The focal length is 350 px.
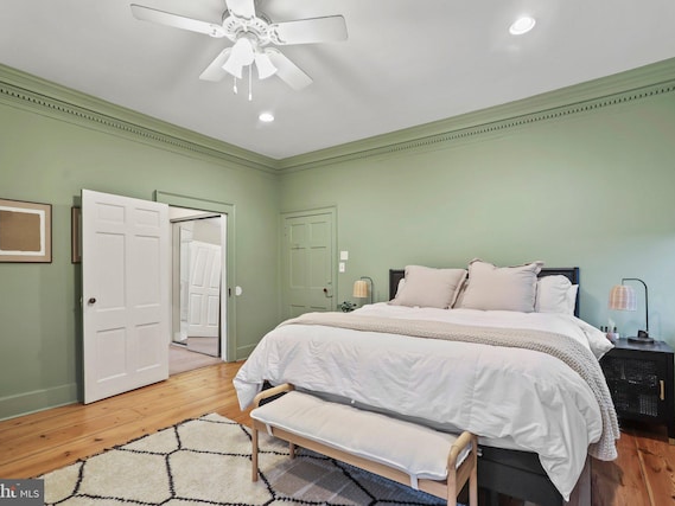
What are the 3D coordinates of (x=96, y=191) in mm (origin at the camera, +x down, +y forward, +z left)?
(-594, 3451, 2322)

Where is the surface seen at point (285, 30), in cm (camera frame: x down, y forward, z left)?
(-130, 207, 30)

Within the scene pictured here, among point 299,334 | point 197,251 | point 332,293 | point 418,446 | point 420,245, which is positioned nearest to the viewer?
point 418,446

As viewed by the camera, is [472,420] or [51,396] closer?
[472,420]

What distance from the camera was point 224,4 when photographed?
2.18 meters

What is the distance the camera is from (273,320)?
5.30 meters

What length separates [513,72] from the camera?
2881 mm

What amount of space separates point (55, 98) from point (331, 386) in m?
3.43

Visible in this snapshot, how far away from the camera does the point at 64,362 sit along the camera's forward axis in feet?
10.6

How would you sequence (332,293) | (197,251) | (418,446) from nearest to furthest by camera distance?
(418,446) < (332,293) < (197,251)

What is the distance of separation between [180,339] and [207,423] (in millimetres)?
3521

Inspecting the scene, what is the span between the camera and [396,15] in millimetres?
2248

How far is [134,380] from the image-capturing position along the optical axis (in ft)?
11.8

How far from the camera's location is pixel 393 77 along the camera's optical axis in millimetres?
2977

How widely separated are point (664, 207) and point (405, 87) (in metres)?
2.34

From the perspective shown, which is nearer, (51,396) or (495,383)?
(495,383)

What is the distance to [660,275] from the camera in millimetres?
2824

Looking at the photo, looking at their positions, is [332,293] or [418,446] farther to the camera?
[332,293]

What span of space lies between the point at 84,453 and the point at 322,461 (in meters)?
1.60

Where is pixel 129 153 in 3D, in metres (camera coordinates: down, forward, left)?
(-1.04, 3.73, 2.17)

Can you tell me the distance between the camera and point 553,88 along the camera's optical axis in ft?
10.3

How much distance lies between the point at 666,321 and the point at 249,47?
3.72 metres

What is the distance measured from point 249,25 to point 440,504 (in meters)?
2.93
